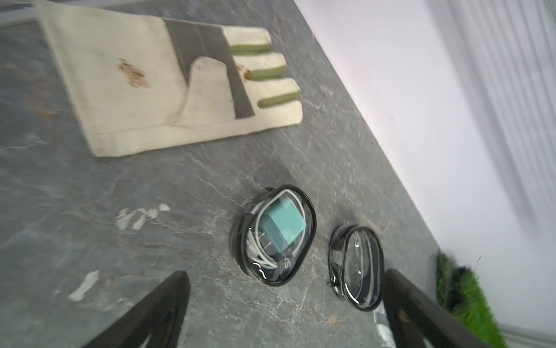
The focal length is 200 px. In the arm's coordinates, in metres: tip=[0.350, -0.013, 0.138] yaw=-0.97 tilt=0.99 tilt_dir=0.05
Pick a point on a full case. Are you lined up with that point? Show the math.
Full case: at (276, 235)
Spot straight below the gripper: (200, 262)
Error right in the picture ≈ 0.063 m
Error up in the picture ≈ 0.023 m
Picture right, in the arm's axes = (cos(yaw), sin(yaw)) = (cos(-0.97), sin(-0.97)) = (0.565, -0.825)
Picture up, in the arm's axes = (-sin(yaw), cos(yaw)) = (0.825, 0.565)
Move = error right * picture right + error up * picture up = 0.063 * (0.565, -0.825) + 0.023 * (0.825, 0.565) = (0.055, -0.039) m
Goal = tip + move = (0.350, -0.013) + (0.055, -0.039) = (0.405, -0.052) m
Distance to move = sqrt(0.055^2 + (-0.039)^2) = 0.067 m
Lined up (within 0.02 m)? 0.067 >= 0.02, so no
